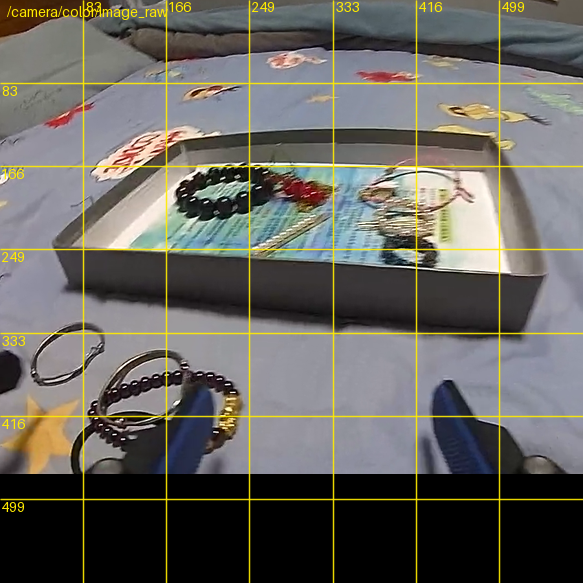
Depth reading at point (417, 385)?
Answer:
around 148 millimetres
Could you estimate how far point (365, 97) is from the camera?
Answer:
around 581 millimetres
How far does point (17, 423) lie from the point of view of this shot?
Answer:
around 153 millimetres
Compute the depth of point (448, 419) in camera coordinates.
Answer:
around 92 millimetres
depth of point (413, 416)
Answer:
around 136 millimetres
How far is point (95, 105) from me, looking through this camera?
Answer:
around 750 millimetres
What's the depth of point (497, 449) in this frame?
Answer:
around 72 millimetres
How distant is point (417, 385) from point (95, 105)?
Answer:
around 841 millimetres
